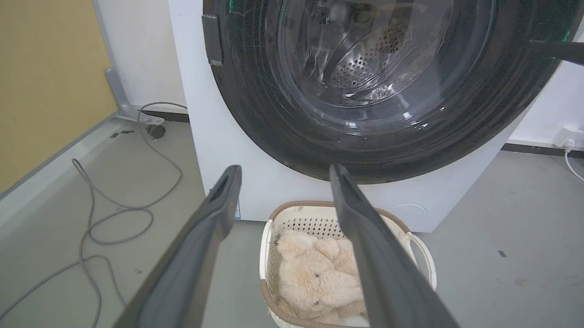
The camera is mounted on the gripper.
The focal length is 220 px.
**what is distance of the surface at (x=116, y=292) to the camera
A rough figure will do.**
It's about 47 cm away.

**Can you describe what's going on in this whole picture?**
Two dark gripper fingers reach toward a basket holding a fluffy, pale peach-coloured item, on the floor in front of a white front-loading washing machine. The machine has a big round door with a dark rim. A grey cable snakes across the floor on the left, and there is a yellowish panel beside the wall.

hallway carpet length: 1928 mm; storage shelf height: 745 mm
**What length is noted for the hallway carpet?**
The hallway carpet's length is noted as 1928 mm.

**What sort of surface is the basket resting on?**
The basket is resting on a smooth grey floor.

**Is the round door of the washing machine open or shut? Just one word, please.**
Shut

